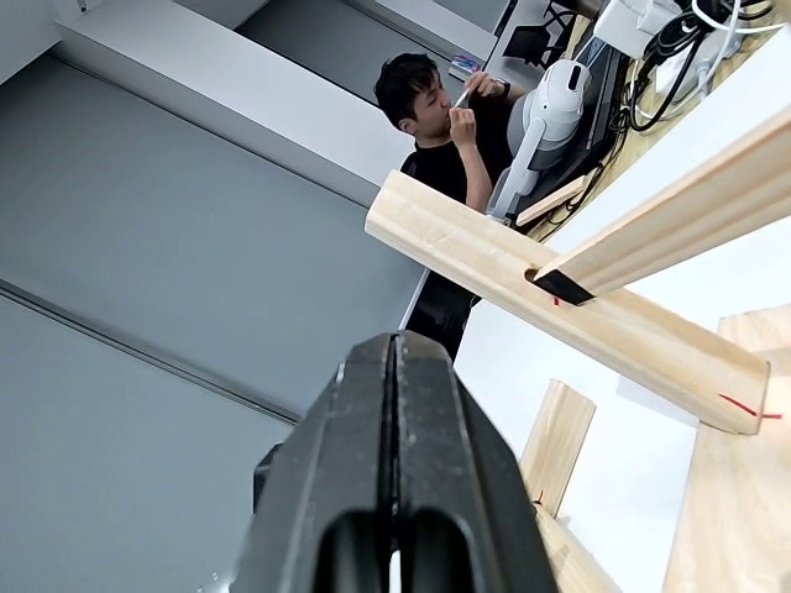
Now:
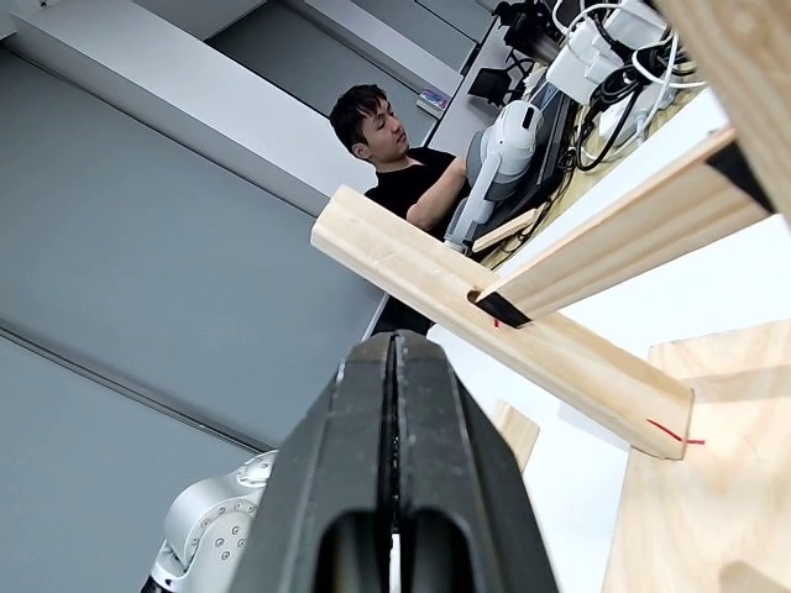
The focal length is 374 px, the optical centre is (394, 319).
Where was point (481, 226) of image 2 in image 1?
[525, 198]
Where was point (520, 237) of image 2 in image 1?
[569, 207]
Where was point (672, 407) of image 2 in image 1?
[746, 380]
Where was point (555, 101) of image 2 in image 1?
[603, 57]
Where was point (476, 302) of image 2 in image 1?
[534, 280]
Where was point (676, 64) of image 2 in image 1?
[742, 7]
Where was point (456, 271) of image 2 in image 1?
[512, 250]
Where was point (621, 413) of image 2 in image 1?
[690, 388]
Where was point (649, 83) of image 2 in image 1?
[712, 30]
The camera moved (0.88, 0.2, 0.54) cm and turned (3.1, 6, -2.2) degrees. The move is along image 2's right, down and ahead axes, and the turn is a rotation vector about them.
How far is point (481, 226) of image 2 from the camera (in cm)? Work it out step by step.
In image 1: (525, 198)
Lens distortion: small
With the camera's turn undone = (525, 198) rotated by (-3.1, -6, 2.2) degrees = (485, 227)
Shift in x = 485 − 481 = 4 px, too small to triangulate
Estimated depth ≈ 75.6 cm
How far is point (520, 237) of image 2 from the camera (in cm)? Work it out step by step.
In image 1: (569, 207)
Lens distortion: small
With the camera's turn undone = (569, 207) rotated by (-3.1, -6, 2.2) degrees = (525, 239)
Shift in x = 525 − 520 = 5 px, too small to triangulate
Estimated depth ≈ 61.2 cm
